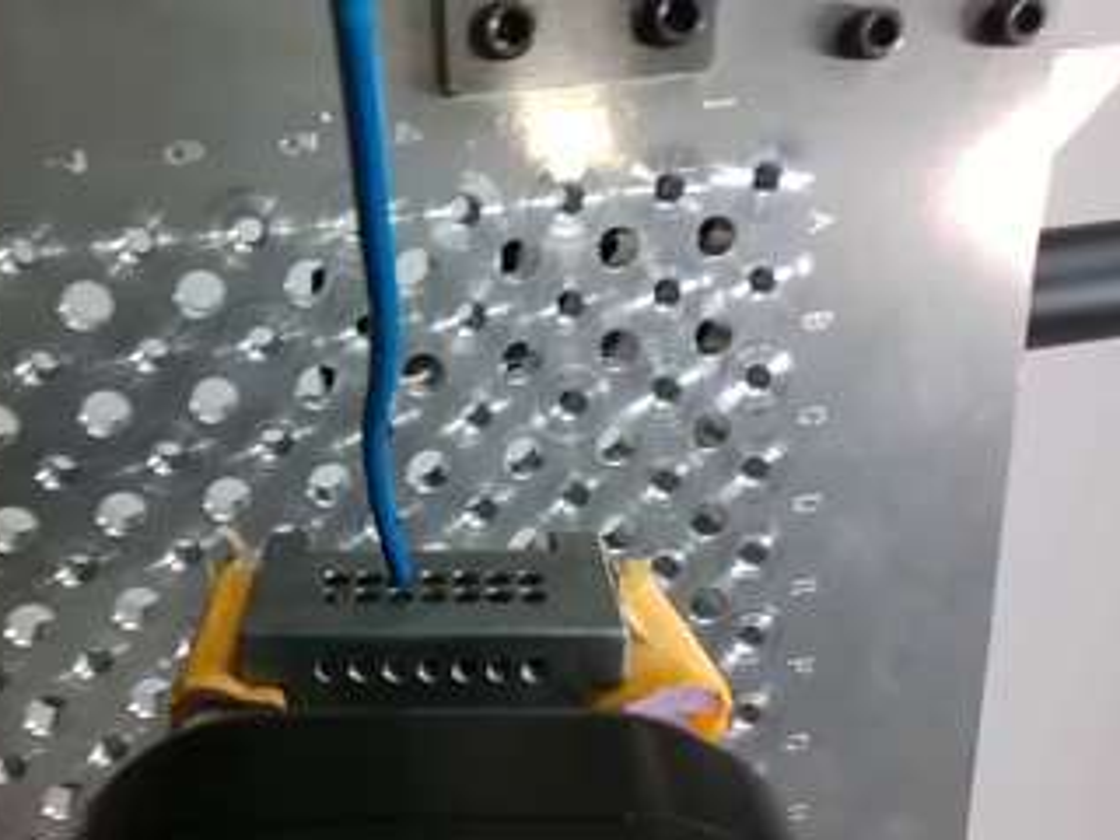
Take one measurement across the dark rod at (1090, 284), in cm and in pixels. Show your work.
Physical span: about 2.9 cm
Opposite edges: (1090, 225), (1090, 341)
Span in the image = 341 - 225 = 116 px
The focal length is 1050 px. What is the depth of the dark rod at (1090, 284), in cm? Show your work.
Distance = focal length * physical span / span in the image = 1050 * 2.9 / 116 = 26.2 cm
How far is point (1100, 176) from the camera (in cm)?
26.2
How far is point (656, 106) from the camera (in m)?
0.198
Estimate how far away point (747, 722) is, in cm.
24.6
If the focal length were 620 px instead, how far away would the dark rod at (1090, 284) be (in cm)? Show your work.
Distance = focal length * physical span / span in the image = 620 * 2.9 / 116 = 15.5 cm
